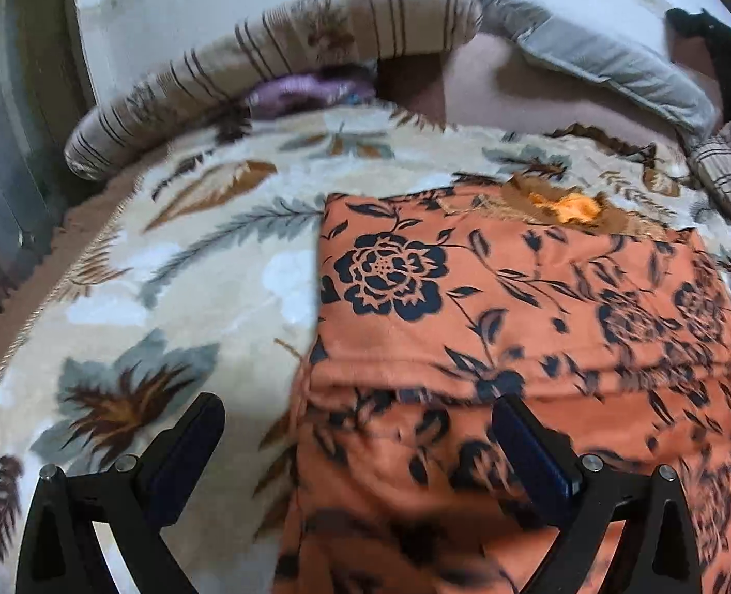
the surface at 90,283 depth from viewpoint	23.5 cm
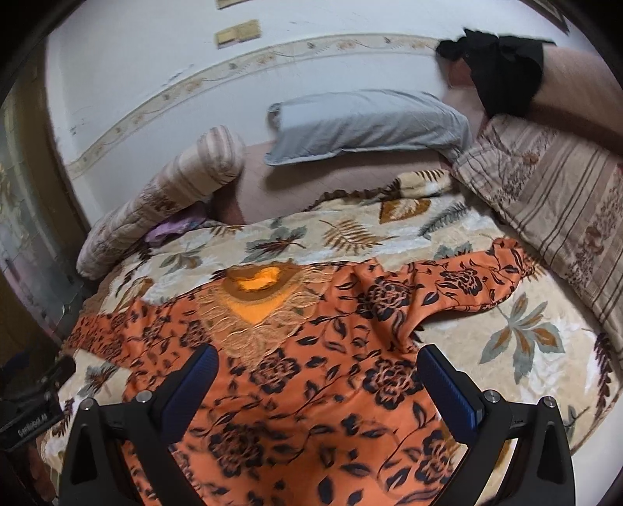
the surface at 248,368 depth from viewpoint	32.0 cm
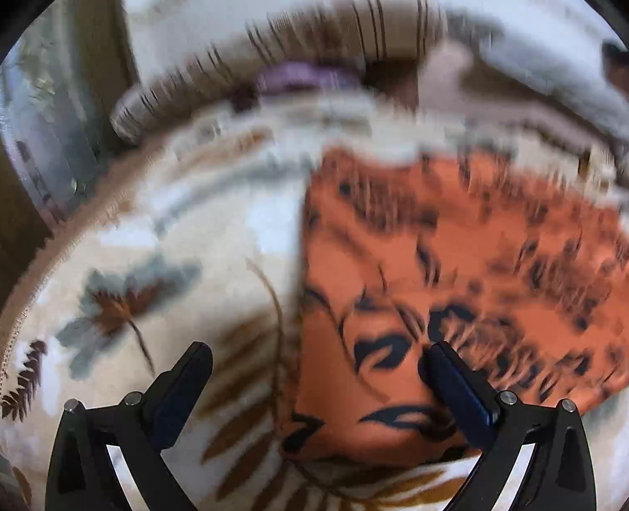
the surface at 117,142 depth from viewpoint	62.1 cm
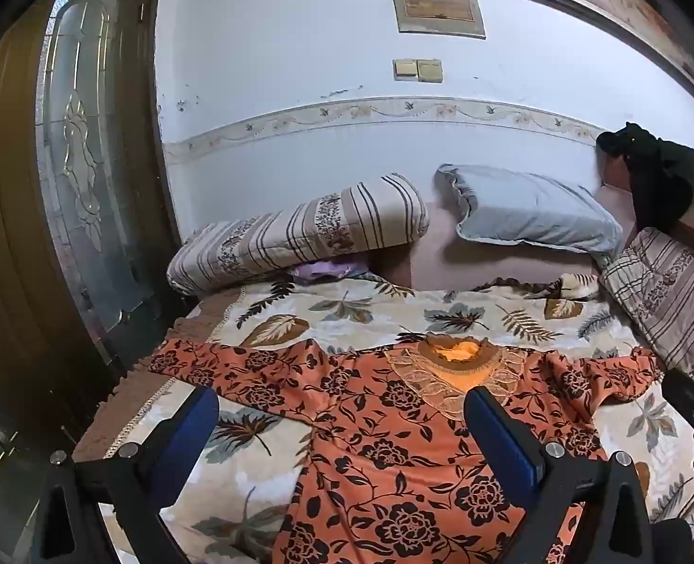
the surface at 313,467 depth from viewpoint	32.9 cm
